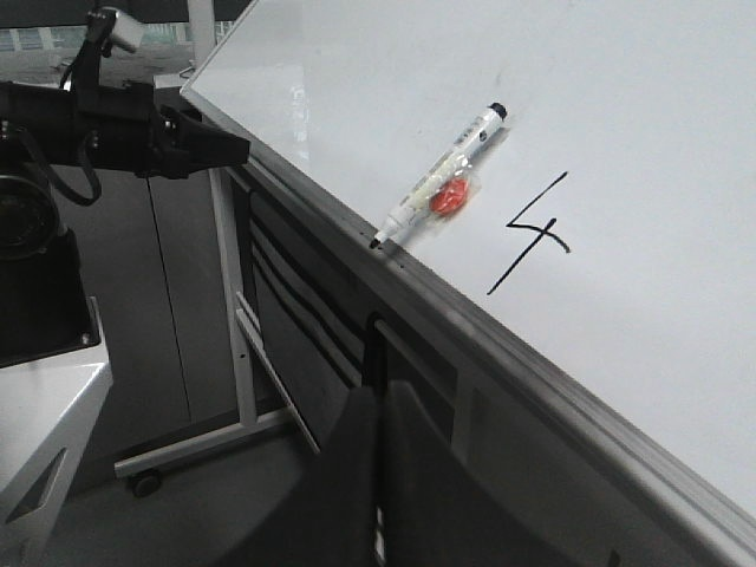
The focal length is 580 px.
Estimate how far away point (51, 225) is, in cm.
41.6
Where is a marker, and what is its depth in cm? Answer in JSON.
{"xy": [487, 123], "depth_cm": 38.6}
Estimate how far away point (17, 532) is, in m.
0.42
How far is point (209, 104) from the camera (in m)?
0.82
